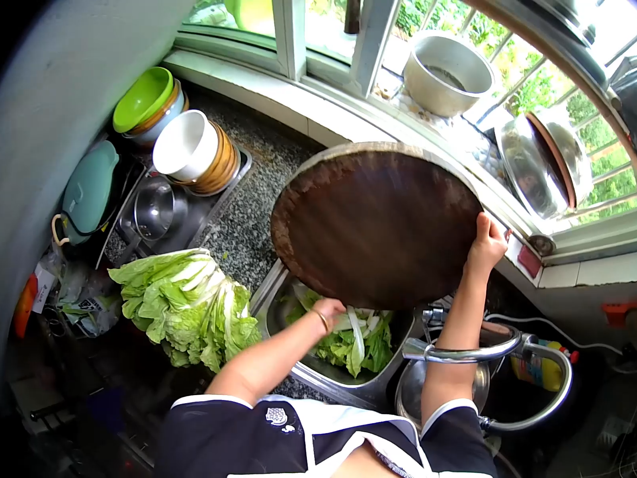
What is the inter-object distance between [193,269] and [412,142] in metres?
0.55

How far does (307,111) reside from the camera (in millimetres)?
465

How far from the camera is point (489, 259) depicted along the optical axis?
0.32m

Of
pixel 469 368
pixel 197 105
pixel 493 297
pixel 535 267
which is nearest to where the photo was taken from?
pixel 469 368

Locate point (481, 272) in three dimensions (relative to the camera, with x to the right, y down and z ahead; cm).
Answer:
(26.1, 5.3, 32.8)

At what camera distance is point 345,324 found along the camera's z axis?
595 mm

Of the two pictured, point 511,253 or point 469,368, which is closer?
point 469,368

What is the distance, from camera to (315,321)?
47.8 centimetres

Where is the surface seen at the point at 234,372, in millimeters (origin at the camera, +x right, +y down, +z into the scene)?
(-135, 205, 326)

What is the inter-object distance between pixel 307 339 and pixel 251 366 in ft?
0.43

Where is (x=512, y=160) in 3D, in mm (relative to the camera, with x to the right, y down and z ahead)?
(453, -193, 425)

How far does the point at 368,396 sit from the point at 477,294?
37.7 centimetres

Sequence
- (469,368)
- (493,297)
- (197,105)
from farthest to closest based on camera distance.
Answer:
1. (197,105)
2. (493,297)
3. (469,368)

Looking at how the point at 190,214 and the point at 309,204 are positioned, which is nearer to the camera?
the point at 309,204

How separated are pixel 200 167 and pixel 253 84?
0.23 metres

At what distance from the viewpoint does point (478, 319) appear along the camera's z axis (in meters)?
0.33

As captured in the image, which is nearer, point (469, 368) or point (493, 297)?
point (469, 368)

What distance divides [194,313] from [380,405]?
501 millimetres

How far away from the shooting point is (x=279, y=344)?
401 millimetres

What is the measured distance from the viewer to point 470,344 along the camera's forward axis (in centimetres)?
31.9

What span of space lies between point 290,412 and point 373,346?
0.39 m

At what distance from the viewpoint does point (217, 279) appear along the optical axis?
0.47 meters

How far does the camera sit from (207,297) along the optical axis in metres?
0.45
